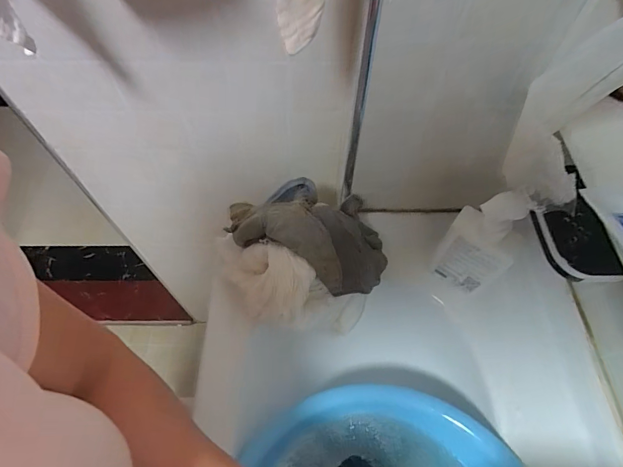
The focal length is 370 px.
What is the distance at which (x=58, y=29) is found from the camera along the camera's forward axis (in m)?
0.409

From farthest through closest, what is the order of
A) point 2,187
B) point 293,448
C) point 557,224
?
point 293,448 > point 557,224 > point 2,187

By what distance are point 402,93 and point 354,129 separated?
79 millimetres

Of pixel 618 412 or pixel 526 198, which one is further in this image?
pixel 618 412

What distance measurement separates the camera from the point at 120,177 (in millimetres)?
638

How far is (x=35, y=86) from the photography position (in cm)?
46.5

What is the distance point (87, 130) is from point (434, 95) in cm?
47.7

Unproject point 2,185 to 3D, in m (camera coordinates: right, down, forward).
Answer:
(-0.197, -0.031, 0.236)

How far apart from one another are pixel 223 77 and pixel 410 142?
0.811ft

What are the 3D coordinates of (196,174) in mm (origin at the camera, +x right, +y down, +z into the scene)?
(-198, -102, 637)

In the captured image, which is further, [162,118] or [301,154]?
[301,154]

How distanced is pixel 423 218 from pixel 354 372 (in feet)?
0.858

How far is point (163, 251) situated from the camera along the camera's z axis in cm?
86.9

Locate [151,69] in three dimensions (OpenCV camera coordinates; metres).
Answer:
(-0.195, -0.201, 0.452)

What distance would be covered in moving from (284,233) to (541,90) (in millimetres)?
293

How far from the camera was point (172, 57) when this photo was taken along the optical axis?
1.445 feet

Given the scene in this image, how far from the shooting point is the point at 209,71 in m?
0.455

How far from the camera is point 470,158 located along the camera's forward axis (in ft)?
1.518

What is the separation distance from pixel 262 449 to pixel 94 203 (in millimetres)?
542

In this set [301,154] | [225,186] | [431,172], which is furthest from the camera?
[225,186]

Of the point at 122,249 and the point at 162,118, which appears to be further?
the point at 122,249

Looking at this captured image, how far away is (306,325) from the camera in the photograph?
487 millimetres

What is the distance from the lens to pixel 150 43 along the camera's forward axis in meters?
0.426
